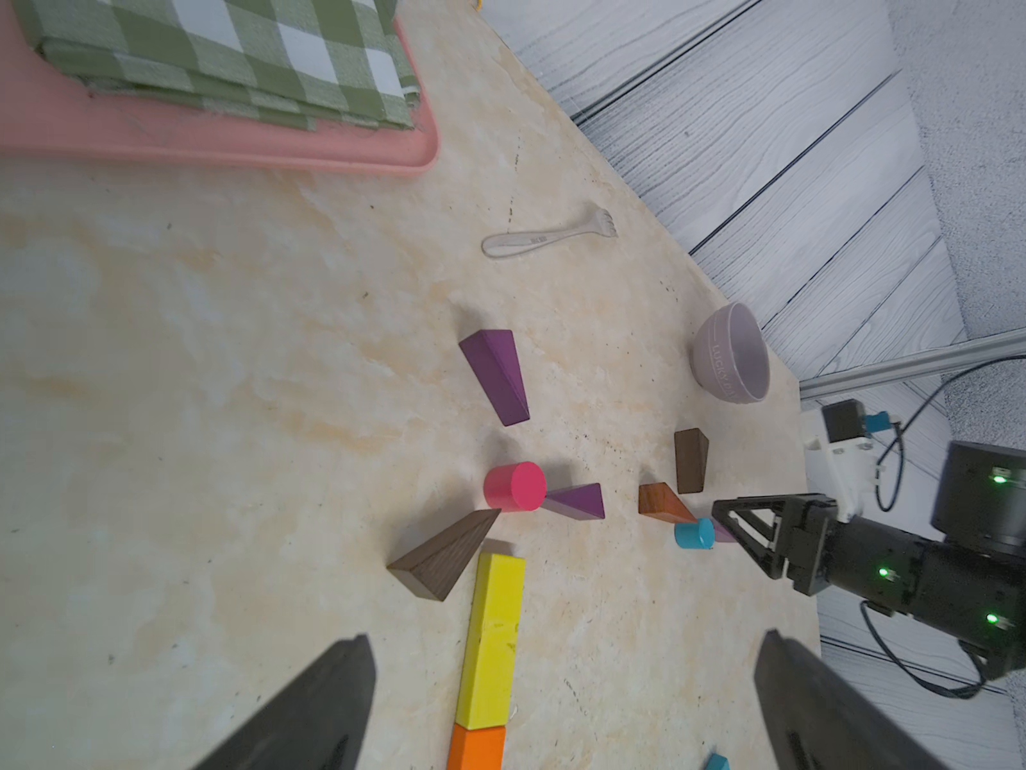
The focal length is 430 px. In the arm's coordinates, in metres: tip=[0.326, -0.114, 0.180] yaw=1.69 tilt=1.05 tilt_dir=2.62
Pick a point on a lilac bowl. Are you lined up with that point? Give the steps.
Lilac bowl: pixel (730, 353)
Where the gripper would land, going straight down: (304, 598)
Error right in the image ≈ 0.372 m
Error up in the image ≈ 0.211 m
Image right, in the arm's axes = (cos(yaw), sin(yaw)) = (cos(1.69), sin(1.69)) = (-0.119, 0.993)
Image up, in the arm's axes = (-sin(yaw), cos(yaw)) = (-0.993, -0.119)
Move = error right × image right + error up × image up = 0.372 × (-0.119, 0.993) + 0.211 × (-0.993, -0.119) = (-0.254, 0.344) m
Target = tip + move = (0.326, -0.114) + (-0.254, 0.344) = (0.072, 0.230) m
Length of the move = √((-0.254)² + 0.344²) = 0.428 m
Lined up (within 0.02 m)? 0.428 ≥ 0.02, so no
